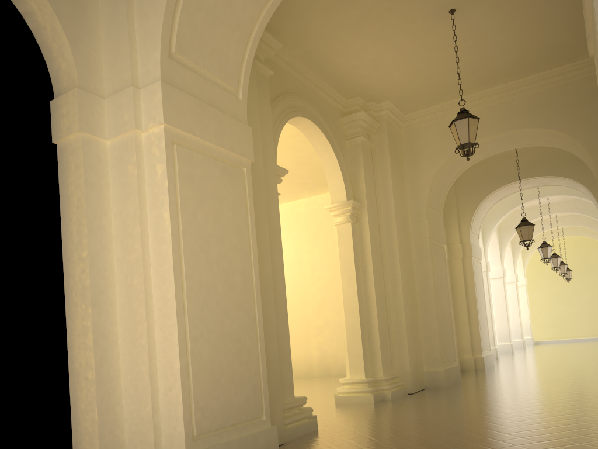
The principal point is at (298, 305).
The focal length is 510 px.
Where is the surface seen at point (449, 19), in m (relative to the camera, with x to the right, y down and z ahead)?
(2.56, -4.86, 8.69)

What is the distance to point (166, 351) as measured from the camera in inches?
193

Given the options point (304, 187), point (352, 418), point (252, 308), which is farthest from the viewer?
point (304, 187)

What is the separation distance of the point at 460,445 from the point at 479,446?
240 millimetres

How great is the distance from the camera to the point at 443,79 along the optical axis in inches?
424

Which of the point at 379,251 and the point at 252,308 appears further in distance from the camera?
the point at 379,251

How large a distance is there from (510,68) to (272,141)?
19.1 feet

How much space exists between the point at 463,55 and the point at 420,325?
5842 mm

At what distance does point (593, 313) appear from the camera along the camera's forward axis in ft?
110

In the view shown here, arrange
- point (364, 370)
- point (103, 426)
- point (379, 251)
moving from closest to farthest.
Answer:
point (103, 426), point (364, 370), point (379, 251)

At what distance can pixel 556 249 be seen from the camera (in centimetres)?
3471

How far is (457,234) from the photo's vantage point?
53.2 feet

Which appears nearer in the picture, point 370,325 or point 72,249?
point 72,249

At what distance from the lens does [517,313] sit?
89.6 ft

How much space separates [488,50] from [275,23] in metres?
4.23

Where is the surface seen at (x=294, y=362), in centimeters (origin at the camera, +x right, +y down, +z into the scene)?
(-17, 212, 1940)

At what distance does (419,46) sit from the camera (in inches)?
371

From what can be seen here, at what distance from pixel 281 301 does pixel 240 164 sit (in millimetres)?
2453

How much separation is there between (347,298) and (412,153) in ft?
13.8

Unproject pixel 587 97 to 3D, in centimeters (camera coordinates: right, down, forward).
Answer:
(594, -429, 1054)

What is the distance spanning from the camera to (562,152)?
14.8 metres

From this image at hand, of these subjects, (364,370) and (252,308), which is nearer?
(252,308)

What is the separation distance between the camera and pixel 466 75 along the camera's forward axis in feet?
34.9
